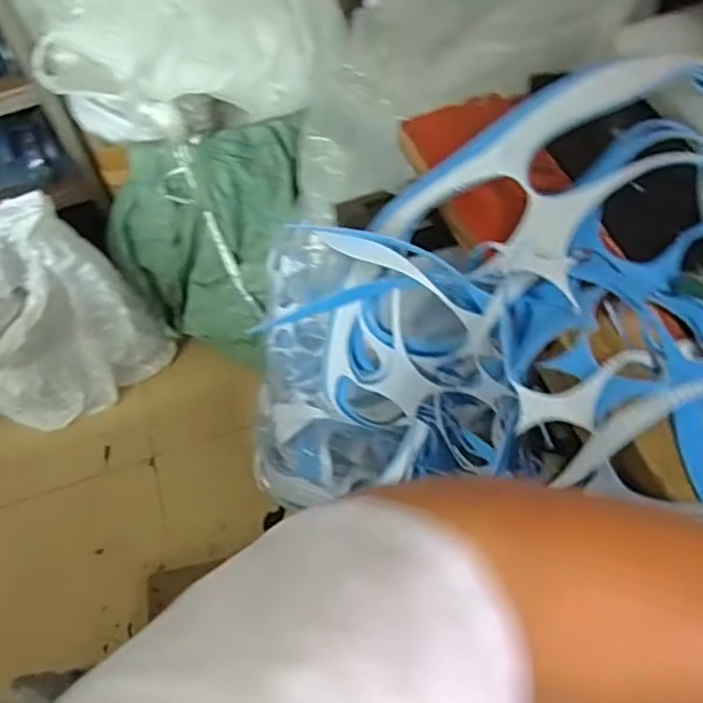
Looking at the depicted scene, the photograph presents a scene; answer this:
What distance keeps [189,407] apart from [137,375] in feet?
0.519

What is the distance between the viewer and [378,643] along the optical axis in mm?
166

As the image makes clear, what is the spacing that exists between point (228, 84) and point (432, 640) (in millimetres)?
1135

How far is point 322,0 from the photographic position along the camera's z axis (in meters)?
1.116

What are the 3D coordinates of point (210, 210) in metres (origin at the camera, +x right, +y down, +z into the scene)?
(-0.299, -0.299, 1.333)

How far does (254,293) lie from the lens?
1428 mm

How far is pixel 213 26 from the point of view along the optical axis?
107.7cm

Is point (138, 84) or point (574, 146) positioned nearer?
point (574, 146)

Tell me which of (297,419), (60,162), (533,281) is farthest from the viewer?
(60,162)

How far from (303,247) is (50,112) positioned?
0.769m

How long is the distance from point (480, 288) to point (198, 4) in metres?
0.845

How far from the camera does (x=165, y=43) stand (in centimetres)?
107.5

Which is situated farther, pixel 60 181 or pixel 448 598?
pixel 60 181

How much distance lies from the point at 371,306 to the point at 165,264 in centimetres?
101.5

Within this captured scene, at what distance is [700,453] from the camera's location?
0.427 m

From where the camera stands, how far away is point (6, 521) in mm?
1554

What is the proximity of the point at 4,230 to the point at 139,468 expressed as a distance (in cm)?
66.9

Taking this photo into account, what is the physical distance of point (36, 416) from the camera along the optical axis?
1.583 m

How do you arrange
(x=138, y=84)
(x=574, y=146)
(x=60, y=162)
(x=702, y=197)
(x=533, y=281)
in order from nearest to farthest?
(x=533, y=281), (x=702, y=197), (x=574, y=146), (x=138, y=84), (x=60, y=162)

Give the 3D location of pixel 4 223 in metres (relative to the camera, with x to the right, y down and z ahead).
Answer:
(-0.739, -0.272, 1.309)

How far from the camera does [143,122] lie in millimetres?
1256

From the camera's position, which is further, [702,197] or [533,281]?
[702,197]

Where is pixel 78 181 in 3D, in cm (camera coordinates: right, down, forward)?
(-67.2, -41.9, 151.6)
